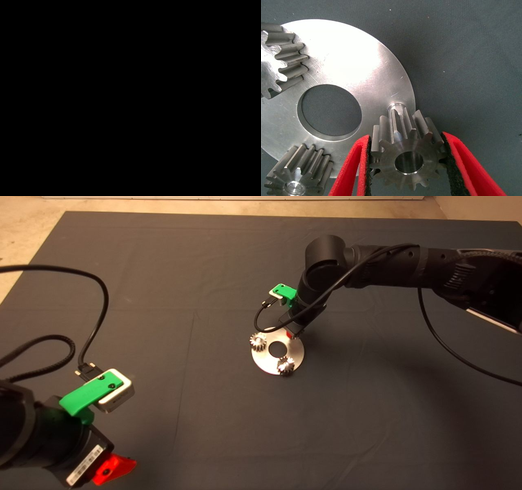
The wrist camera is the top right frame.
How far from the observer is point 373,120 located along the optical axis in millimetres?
134

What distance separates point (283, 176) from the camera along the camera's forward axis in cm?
11.5

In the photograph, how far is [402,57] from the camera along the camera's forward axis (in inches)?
4.66

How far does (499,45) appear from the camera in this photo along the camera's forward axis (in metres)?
0.12

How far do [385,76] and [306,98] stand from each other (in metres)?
0.07

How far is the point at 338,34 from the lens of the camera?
10.5cm

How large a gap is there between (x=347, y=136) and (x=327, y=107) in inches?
1.22

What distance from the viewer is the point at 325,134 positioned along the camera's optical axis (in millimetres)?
142

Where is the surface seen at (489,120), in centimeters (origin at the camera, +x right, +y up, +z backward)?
(9.2, -1.9, -14.8)

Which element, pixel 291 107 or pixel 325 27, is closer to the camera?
pixel 325 27

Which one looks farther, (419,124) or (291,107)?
(291,107)

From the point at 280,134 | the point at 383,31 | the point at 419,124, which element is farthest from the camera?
the point at 280,134

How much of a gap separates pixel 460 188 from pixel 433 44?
0.09 meters

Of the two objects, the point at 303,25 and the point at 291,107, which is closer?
the point at 303,25

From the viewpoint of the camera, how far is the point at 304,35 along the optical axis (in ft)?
0.34

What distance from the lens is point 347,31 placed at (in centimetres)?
10.5

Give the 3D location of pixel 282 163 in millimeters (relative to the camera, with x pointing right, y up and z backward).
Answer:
(-83, -47, -117)

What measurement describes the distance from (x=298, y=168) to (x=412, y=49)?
0.12m

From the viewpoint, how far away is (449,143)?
82 mm

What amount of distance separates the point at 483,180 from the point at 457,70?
8.6cm

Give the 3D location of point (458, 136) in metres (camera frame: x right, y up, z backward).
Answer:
(0.063, -0.034, -0.152)

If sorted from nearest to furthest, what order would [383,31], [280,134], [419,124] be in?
[419,124] < [383,31] < [280,134]
